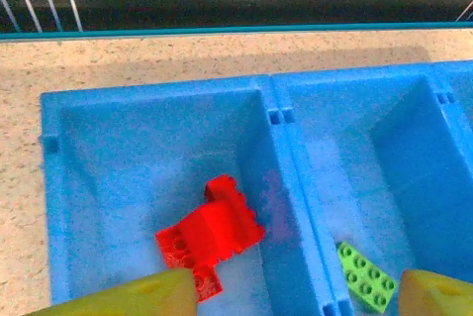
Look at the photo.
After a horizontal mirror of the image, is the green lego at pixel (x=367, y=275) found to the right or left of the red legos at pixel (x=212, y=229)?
left

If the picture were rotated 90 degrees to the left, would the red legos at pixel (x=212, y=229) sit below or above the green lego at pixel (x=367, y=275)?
below

